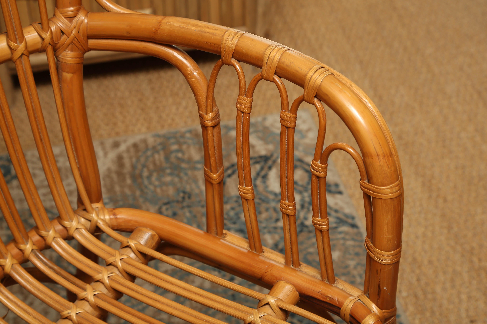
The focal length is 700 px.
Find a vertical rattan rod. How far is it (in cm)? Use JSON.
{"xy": [287, 177], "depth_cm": 79.4}
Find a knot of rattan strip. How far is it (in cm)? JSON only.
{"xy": [70, 34], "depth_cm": 81.3}
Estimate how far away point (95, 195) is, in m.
0.91
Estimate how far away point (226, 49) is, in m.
0.77
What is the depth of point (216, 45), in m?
0.78
